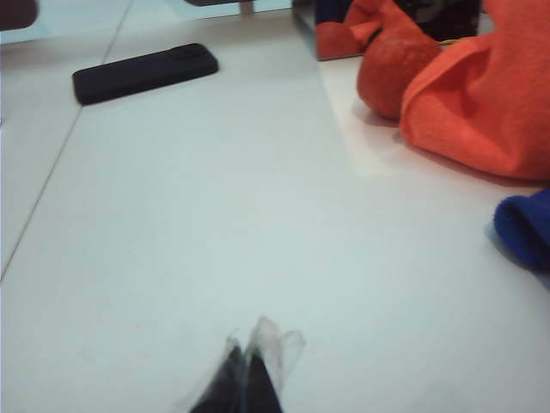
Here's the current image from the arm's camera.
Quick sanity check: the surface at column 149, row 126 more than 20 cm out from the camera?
Yes

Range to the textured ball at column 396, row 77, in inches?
Roughly 12.3 in

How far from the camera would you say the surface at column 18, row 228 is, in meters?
Roughly 0.285 m

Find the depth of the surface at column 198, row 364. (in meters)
Roughly 0.198 m

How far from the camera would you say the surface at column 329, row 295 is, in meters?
Roughly 0.222 m

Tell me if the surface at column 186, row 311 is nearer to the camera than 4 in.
No

